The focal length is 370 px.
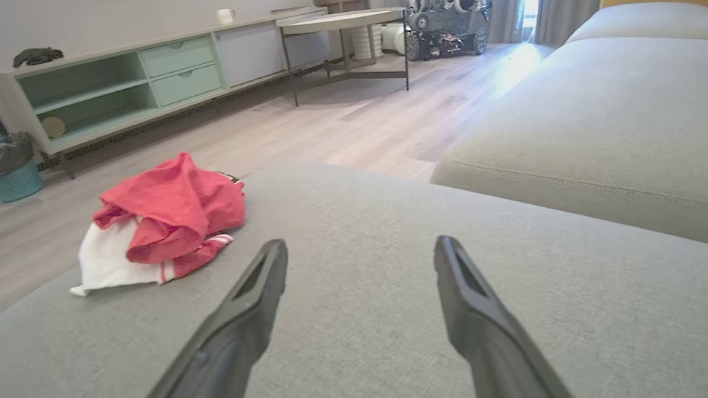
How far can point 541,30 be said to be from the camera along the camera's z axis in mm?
3268

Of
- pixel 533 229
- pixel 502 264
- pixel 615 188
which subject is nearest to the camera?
pixel 502 264

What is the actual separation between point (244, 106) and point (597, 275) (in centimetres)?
255.0

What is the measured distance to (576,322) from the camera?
243 millimetres

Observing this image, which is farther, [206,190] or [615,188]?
[615,188]

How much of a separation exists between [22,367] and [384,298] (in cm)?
32.7

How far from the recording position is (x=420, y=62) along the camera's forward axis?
124.21 inches

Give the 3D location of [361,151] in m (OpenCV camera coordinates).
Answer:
(0.032, -0.206, 1.602)

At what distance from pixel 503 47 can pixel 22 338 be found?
145.53 inches

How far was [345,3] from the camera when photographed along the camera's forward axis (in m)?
2.92

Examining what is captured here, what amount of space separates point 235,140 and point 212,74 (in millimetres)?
584

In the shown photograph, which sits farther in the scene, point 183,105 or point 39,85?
point 183,105

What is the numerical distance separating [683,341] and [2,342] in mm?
571

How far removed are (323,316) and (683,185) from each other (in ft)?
1.60

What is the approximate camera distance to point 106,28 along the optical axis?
6.624 ft

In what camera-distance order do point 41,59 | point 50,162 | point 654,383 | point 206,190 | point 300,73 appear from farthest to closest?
1. point 300,73
2. point 50,162
3. point 41,59
4. point 206,190
5. point 654,383

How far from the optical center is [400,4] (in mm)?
3747

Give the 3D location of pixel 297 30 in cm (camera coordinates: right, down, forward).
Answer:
(-32.8, -98.2, 218.4)

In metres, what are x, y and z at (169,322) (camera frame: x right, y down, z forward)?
(-0.160, 0.107, 0.310)

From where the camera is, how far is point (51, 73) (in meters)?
1.72

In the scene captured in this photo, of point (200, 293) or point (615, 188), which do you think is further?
point (615, 188)

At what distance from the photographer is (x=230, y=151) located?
180.8cm

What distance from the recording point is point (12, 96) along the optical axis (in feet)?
5.15
